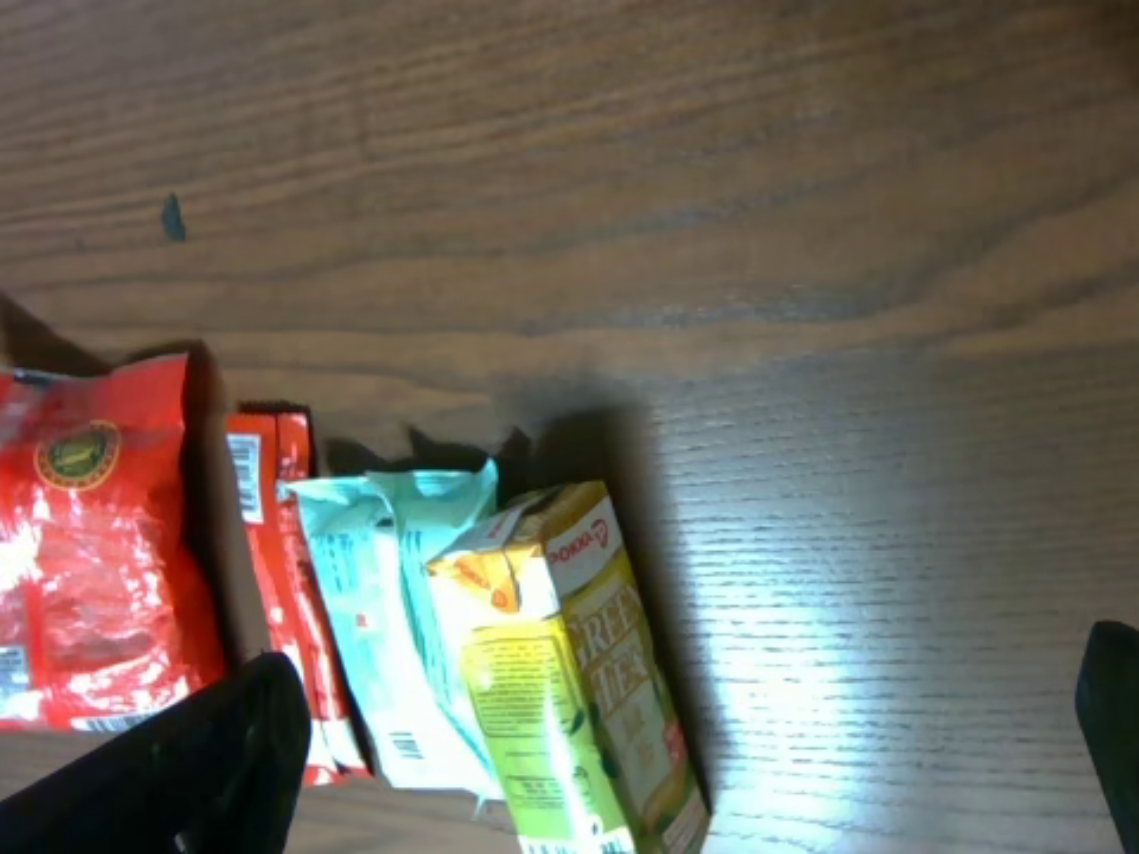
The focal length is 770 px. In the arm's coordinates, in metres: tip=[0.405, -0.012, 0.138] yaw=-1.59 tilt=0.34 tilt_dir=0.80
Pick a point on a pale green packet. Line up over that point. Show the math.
Pale green packet: pixel (371, 511)
Spot straight below the gripper: (798, 447)
Error right in the image ≈ -0.139 m
Error up in the image ≈ -0.027 m
Image right, in the arm's axes = (cos(yaw), sin(yaw)) = (cos(-1.59), sin(-1.59)) = (-0.019, -1.000)
Image up, in the arm's axes = (-sin(yaw), cos(yaw)) = (1.000, -0.019)
Move = error right × image right + error up × image up = -0.139 × (-0.019, -1.000) + (-0.027) × (1.000, -0.019) = (-0.024, 0.140) m
Goal = tip + move = (0.405, -0.012) + (-0.024, 0.140) = (0.381, 0.128) m
Length of the move = √((-0.024)² + 0.140²) = 0.142 m
Lined up before moving (within 0.02 m)? 0.142 ≥ 0.02, so no
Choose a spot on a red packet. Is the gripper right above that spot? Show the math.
Red packet: pixel (264, 437)
Spot straight below the gripper: (798, 447)
Error right in the image ≈ -0.193 m
Error up in the image ≈ -0.008 m
Image right, in the arm's axes = (cos(yaw), sin(yaw)) = (cos(-1.59), sin(-1.59)) = (-0.019, -1.000)
Image up, in the arm's axes = (-sin(yaw), cos(yaw)) = (1.000, -0.019)
Move = error right × image right + error up × image up = -0.193 × (-0.019, -1.000) + (-0.008) × (1.000, -0.019) = (-0.004, 0.193) m
Goal = tip + move = (0.405, -0.012) + (-0.004, 0.193) = (0.401, 0.181) m
Length of the move = √((-0.004)² + 0.193²) = 0.193 m
Lined up (within 0.02 m)? 0.193 ≥ 0.02, so no
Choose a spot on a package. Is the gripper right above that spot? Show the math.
Package: pixel (74, 594)
Spot straight below the gripper: (798, 447)
Error right in the image ≈ -0.258 m
Error up in the image ≈ -0.065 m
Image right, in the arm's axes = (cos(yaw), sin(yaw)) = (cos(-1.59), sin(-1.59)) = (-0.019, -1.000)
Image up, in the arm's axes = (-sin(yaw), cos(yaw)) = (1.000, -0.019)
Move = error right × image right + error up × image up = -0.258 × (-0.019, -1.000) + (-0.065) × (1.000, -0.019) = (-0.060, 0.259) m
Goal = tip + move = (0.405, -0.012) + (-0.060, 0.259) = (0.345, 0.247) m
Length of the move = √((-0.060)² + 0.259²) = 0.266 m
Lined up (within 0.02 m)? 0.266 ≥ 0.02, so no
